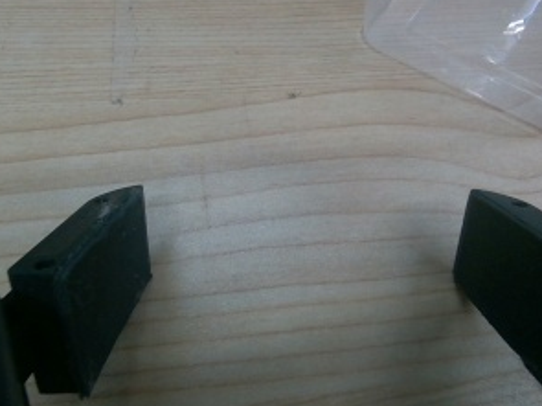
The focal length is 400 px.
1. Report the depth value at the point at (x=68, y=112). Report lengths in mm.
Estimated at 124 mm.
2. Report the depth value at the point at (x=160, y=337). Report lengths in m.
Roughly 0.096 m from the viewpoint.
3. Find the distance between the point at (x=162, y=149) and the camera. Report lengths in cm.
Looks like 11.9 cm.
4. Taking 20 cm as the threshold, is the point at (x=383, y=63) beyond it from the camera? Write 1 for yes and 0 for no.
0
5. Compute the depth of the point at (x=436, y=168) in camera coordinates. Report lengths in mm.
I'd say 117 mm.
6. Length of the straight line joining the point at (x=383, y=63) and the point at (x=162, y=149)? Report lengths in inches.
About 3.1 in.
